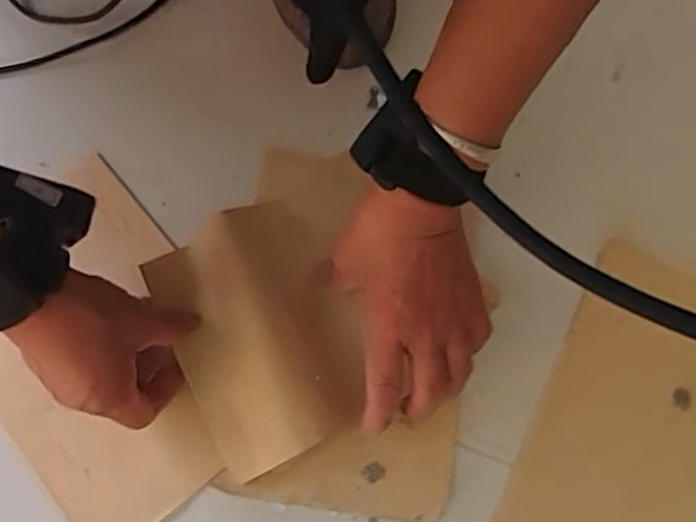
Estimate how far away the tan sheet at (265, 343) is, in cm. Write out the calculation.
Opposite edges: (212, 216), (316, 444)
Real span ~ 16.6 cm
Apparent span = sqrt((316 - 212)**2 + (444 - 216)**2) = 251 px
Focal length ~ 680 px
Distance from the camera = focal length * real span / apparent span = 680 * 16.6 / 251 = 45.0 cm
